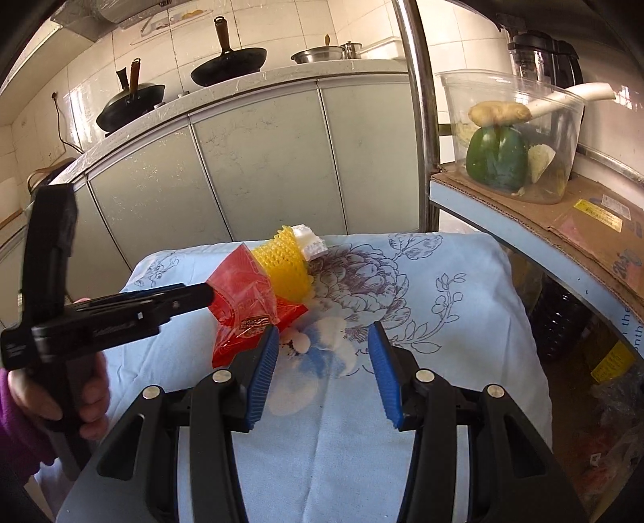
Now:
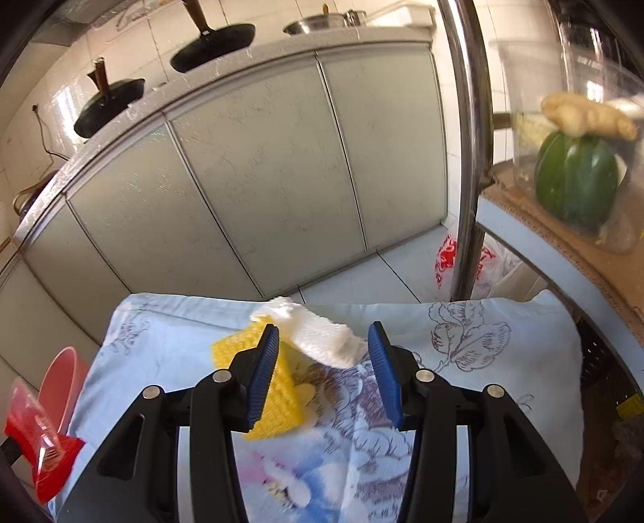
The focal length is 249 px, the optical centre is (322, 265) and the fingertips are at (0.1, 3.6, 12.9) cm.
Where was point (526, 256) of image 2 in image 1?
[462, 215]
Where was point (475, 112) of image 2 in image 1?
[425, 123]
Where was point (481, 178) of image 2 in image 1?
[431, 169]
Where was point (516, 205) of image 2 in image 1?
[453, 180]
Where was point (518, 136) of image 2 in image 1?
[459, 139]
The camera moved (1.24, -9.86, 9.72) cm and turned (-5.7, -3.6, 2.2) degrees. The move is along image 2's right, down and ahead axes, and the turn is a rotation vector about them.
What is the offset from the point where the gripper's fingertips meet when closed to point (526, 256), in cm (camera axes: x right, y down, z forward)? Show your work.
In image 1: (462, 215)
Lens distortion: too large to triangulate
Depth ≈ 19.0 cm
Right of the camera ≈ 20.8 cm
Down from the camera ≈ -1.0 cm
From the fingertips = (right, down, depth) − fingertips = (20.8, -1.0, 19.0) − (0.1, 3.6, 12.9) = (20.7, -4.6, 6.1) cm
Between the fingers? no
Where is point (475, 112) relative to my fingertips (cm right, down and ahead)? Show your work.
In image 1: (425, 123)
Lens distortion: too large to triangulate
Depth ≈ 17.7 cm
Right of the camera ≈ 15.2 cm
Down from the camera ≈ -15.3 cm
From the fingertips = (right, down, depth) − fingertips = (15.2, -15.3, 17.7) − (0.1, 3.6, 12.9) = (15.1, -18.9, 4.8) cm
Between the fingers? no
